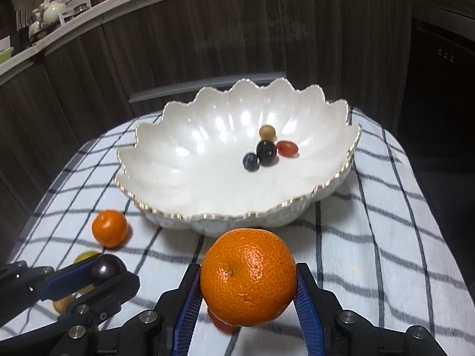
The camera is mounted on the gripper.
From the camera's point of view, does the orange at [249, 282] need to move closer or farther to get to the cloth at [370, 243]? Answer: Farther
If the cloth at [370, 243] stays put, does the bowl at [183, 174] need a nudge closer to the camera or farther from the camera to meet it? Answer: Closer
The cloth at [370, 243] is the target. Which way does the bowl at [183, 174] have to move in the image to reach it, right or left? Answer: Right
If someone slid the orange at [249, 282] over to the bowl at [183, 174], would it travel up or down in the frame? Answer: Up
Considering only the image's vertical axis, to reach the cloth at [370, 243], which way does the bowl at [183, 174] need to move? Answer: Down
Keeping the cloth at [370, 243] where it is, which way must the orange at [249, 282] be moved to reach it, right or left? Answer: Right
